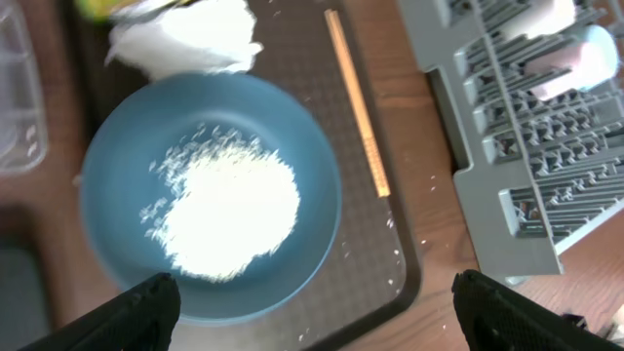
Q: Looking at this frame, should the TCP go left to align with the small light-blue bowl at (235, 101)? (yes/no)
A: yes
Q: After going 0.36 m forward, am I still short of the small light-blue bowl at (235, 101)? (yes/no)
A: no
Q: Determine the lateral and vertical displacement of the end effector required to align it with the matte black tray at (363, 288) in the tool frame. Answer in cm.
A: The gripper should go 5.4 cm right and 19.1 cm down.
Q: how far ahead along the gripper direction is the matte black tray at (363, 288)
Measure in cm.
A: About 18.8 cm along the axis.
